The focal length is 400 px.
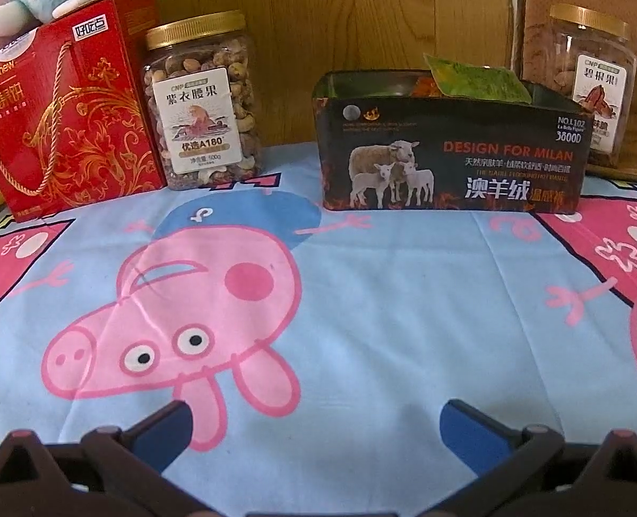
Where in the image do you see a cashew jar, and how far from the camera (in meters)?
(203, 101), 0.300 meters

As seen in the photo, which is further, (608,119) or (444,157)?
(608,119)

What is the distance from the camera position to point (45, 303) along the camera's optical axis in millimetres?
237

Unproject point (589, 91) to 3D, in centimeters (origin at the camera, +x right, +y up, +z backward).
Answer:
(26.7, 17.8, -30.0)

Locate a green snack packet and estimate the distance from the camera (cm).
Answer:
(473, 80), 27.1 cm

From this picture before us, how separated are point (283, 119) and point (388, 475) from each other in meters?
0.399

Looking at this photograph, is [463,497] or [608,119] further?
[608,119]

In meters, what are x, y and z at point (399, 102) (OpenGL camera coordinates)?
(0.052, 0.102, -0.236)

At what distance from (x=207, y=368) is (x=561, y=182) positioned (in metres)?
0.273

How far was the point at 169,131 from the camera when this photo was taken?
1.025 feet

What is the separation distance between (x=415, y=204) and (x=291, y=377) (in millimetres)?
162

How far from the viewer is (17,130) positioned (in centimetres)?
29.5

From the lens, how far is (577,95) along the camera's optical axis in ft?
1.009

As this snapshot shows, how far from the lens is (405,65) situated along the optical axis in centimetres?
41.6

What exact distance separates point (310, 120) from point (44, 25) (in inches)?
12.17

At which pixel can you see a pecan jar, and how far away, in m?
(591, 85), 0.295 m

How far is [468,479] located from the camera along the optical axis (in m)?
0.129

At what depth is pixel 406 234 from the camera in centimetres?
25.7

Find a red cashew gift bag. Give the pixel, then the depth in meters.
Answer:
(61,105), 0.291 meters

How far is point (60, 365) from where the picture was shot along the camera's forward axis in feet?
0.623

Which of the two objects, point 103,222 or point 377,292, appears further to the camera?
point 103,222
